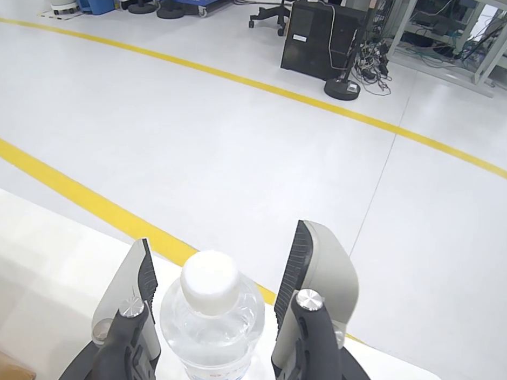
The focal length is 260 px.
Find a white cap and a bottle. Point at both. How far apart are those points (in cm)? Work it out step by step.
White cap: at (209, 277), depth ≈ 11.2 cm
Bottle: at (219, 344), depth ≈ 16.0 cm
Difference across the image ≈ 5.0 cm
Depth difference = 16.0 - 11.2 = 4.8 cm
Distance = sqrt(difference across the image^2 + depth difference^2) = sqrt(5.0^2 + 4.8^2) = 6.9 cm
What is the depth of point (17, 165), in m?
1.33
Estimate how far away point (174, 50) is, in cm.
233.5
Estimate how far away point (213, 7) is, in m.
3.22
